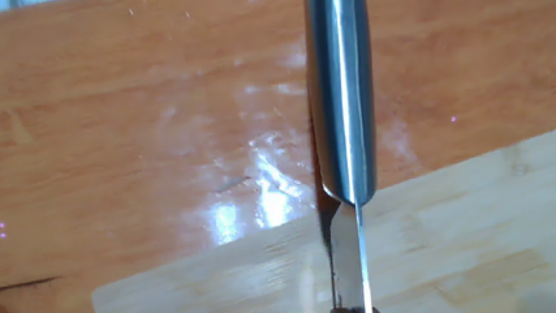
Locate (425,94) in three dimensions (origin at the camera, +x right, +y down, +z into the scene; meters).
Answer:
(0.085, -0.036, 0.348)

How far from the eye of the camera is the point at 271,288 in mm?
313

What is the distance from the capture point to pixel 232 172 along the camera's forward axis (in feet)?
1.121

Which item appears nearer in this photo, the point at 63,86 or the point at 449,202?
the point at 449,202

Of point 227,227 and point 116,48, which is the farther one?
point 116,48

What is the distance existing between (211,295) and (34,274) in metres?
0.107

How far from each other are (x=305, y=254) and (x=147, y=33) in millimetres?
164

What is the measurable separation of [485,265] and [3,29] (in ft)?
1.026

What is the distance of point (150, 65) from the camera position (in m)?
0.356

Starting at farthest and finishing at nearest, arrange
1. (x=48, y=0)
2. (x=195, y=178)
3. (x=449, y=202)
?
(x=48, y=0), (x=195, y=178), (x=449, y=202)

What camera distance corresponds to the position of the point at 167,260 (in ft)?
1.090

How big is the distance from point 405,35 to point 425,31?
0.038ft

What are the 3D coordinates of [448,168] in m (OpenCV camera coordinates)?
(0.092, 0.007, 0.323)

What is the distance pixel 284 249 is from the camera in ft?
1.038

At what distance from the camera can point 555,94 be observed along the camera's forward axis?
1.135 ft

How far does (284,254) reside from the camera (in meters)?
0.316

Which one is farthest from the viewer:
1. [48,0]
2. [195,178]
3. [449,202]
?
[48,0]

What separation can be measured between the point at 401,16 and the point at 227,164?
0.446ft

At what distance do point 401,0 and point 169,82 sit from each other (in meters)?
0.147

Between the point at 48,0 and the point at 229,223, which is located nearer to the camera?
the point at 229,223

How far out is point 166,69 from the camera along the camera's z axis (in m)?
0.355

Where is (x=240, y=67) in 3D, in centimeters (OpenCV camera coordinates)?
(-2.3, -5.3, 35.4)

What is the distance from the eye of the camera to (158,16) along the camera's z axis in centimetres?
36.1
